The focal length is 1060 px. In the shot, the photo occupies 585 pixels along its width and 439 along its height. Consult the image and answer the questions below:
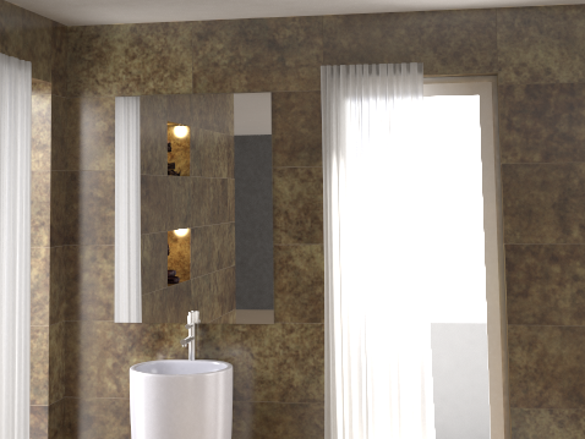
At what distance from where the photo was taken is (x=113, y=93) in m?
5.09

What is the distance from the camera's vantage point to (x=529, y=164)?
4787 millimetres

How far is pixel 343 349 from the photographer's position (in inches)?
193

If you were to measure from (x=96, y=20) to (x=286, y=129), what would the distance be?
3.45ft

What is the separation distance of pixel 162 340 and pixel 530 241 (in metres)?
1.76

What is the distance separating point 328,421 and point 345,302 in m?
0.53

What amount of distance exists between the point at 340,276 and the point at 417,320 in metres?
0.39

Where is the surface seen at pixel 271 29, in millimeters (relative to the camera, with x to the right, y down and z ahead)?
(-101, -900, 4957)

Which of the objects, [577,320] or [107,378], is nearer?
[577,320]

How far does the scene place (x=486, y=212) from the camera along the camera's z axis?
492 cm

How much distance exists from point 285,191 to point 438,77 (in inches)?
35.3

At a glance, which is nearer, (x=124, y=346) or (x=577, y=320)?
(x=577, y=320)

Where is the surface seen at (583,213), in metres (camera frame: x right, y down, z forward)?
(1.29, -0.03, 4.76)

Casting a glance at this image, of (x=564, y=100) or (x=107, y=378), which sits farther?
(x=107, y=378)

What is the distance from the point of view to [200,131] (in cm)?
502

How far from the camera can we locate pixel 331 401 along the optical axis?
492 centimetres

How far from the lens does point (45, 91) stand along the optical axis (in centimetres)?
493

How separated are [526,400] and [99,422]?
1.97m

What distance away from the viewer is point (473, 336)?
7.40 meters

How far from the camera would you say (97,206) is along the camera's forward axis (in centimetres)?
512

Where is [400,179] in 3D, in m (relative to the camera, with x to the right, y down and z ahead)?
(0.49, -0.19, 4.85)
